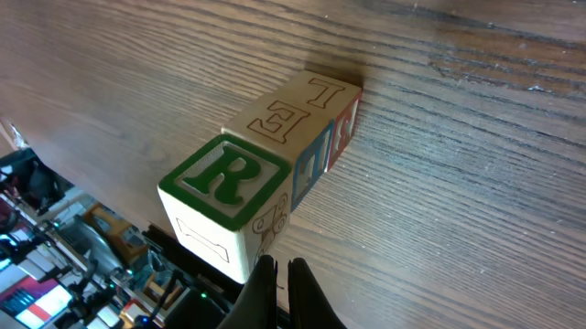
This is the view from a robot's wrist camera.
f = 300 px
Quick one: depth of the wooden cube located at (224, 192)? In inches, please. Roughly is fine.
3 inches
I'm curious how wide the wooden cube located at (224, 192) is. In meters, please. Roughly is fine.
0.04 meters
